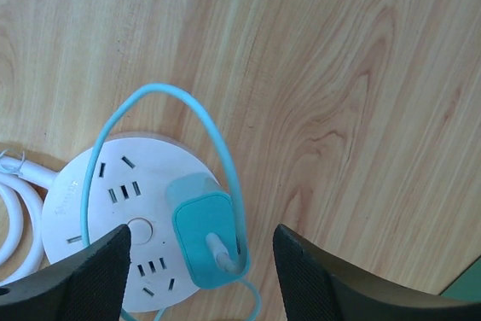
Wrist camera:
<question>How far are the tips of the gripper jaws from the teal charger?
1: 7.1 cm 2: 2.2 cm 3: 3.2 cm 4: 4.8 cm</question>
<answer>2</answer>
